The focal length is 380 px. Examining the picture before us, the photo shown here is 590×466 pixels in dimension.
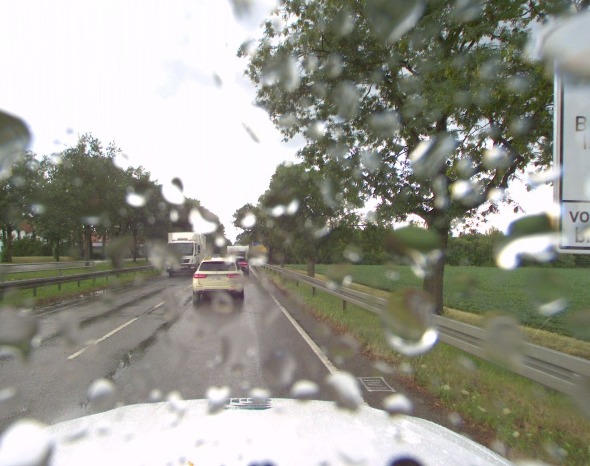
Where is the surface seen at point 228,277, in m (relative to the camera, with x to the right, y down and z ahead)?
(-2.33, 1.49, 12.71)

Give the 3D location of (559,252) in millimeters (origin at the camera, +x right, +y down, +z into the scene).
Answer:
(3200, 255, 5357)

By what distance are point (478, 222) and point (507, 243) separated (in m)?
10.4

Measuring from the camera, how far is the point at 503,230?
5416mm

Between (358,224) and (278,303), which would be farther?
(358,224)

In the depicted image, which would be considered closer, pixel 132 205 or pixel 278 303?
pixel 278 303

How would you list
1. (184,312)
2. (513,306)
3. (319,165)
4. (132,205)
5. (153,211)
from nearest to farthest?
(184,312)
(319,165)
(513,306)
(132,205)
(153,211)

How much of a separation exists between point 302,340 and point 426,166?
7.11 meters

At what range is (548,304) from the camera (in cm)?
2450

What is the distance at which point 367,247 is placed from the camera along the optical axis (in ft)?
108

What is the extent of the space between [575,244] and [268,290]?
12739 millimetres

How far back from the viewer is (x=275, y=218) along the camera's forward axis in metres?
29.5

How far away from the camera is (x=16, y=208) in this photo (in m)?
35.8

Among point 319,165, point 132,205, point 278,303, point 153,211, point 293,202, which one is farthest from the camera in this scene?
point 153,211

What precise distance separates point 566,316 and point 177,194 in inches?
1943

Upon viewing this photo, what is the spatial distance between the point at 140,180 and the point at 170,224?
25.2 feet

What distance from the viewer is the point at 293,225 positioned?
2909cm

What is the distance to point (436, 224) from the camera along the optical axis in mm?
11149

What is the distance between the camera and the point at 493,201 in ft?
38.6

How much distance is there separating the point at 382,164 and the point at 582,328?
9.69 m

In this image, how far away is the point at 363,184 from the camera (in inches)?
513

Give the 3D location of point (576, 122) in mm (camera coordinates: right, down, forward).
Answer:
(3261, -1281, 5257)

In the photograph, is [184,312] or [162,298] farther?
[162,298]
